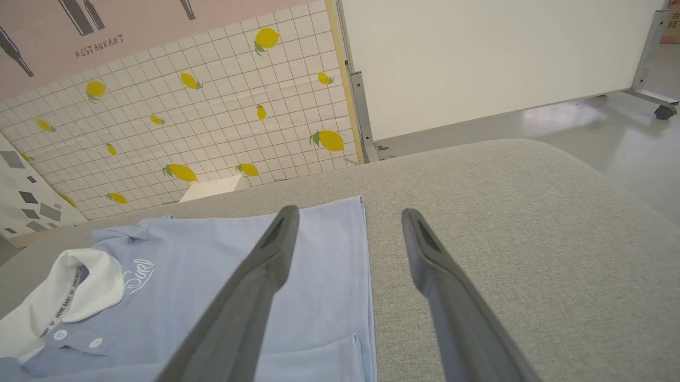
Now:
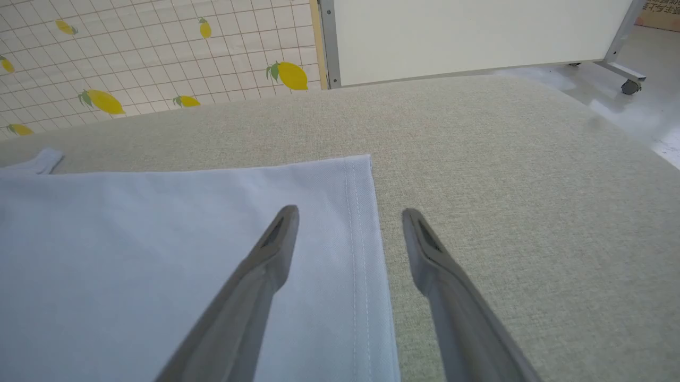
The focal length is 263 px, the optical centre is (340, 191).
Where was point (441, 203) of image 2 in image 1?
hidden
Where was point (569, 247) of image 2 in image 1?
[539, 294]
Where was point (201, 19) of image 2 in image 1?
[258, 105]
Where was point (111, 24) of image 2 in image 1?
[191, 115]
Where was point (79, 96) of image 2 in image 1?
[163, 169]
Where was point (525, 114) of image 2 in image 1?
[519, 181]
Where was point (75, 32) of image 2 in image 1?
[163, 122]
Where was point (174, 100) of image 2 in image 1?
[236, 167]
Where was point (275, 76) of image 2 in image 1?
[317, 142]
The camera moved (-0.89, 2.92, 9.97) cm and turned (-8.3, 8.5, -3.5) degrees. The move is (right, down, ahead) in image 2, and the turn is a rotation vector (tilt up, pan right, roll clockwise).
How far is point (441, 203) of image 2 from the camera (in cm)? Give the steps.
Match in image 1: hidden, so can't triangulate
Depth ≈ 18.4 cm
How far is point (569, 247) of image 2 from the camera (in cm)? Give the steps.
Match in image 1: (539, 294)
Lens distortion: small
Corrected for the turn = (539, 294) rotated by (8.3, -8.5, 3.5) degrees = (472, 254)
Shift in x = 472 − 569 = -97 px
Pixels from centre = 472 − 340 = 132 px
Depth = (focal length × move right − pixels from centre × move ahead) / shift = (263 × (-0.89) − 132 × 9.97) / (-97) = (-234.07 − 1316.04) / (-97) = -1550.11 / (-97) = 16.0 cm
